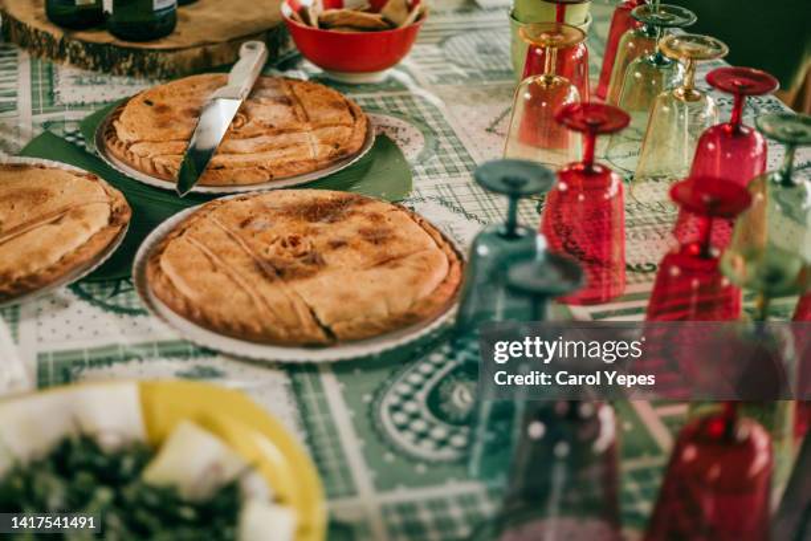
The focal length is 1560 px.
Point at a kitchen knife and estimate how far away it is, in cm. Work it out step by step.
Position in the image: (220, 114)
Endpoints: (178, 192), (260, 41)
Size in pixels = sqrt((260 - 178)^2 + (192 - 41)^2) = 172 px
Actual size ≈ 18.1 cm
Depth = focal length * actual size / size in pixels = 1560 * 18.1 / 172 = 164.2 cm
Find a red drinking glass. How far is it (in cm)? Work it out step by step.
Position in the image: (589, 207)
Endpoints: (586, 104), (591, 302)
Size in pixels = sqrt((591 - 586)^2 + (302 - 104)^2) = 198 px
Actual size ≈ 17.8 cm
Depth = focal length * actual size / size in pixels = 1560 * 17.8 / 198 = 140.2 cm
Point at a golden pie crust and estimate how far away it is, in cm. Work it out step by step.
Position in the image: (305, 267)
Endpoints: (149, 267), (461, 267)
Size in pixels = 461 - 149 = 312 px
Actual size ≈ 27.9 cm
Depth = focal length * actual size / size in pixels = 1560 * 27.9 / 312 = 139.5 cm
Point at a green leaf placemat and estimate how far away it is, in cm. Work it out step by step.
Position in the image: (167, 203)
Endpoints: (24, 155), (408, 179)
Size in pixels = sqrt((408 - 24)^2 + (179 - 155)^2) = 385 px
Actual size ≈ 39.5 cm
Depth = focal length * actual size / size in pixels = 1560 * 39.5 / 385 = 160.1 cm
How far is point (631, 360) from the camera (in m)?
1.320
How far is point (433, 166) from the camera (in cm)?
165.4
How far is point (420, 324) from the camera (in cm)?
134.8
